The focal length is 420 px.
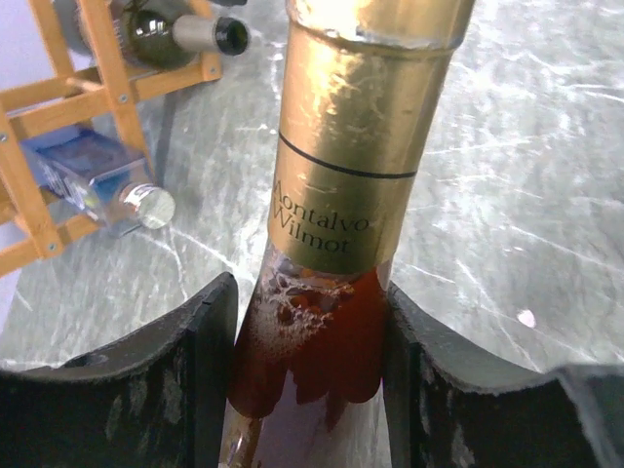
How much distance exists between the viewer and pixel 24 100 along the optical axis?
438 mm

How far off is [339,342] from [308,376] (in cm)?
1.2

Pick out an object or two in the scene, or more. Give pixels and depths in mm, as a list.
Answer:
- wine bottle (346,146): 85 mm
- blue bottle (93,175): 355 mm
- dark bottle (171,34): 378 mm

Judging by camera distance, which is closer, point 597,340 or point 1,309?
point 597,340

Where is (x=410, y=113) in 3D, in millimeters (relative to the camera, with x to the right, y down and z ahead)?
(20, -24, 83)

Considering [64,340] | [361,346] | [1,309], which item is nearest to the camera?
[361,346]

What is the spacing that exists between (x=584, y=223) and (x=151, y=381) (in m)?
0.26

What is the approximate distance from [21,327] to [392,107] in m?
0.62

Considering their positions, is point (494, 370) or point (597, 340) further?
point (597, 340)

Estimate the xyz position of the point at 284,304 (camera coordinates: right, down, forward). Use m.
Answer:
(-0.007, 0.018, 0.106)

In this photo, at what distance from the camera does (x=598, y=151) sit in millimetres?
248

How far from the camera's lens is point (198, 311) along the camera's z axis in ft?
0.35

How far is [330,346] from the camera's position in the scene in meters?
0.11

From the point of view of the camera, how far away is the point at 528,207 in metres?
0.26

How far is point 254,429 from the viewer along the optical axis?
11.6 cm

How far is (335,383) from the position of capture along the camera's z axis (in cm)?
11.1

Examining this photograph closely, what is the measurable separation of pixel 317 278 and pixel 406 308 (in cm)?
2.7

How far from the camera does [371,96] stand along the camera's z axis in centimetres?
8.0
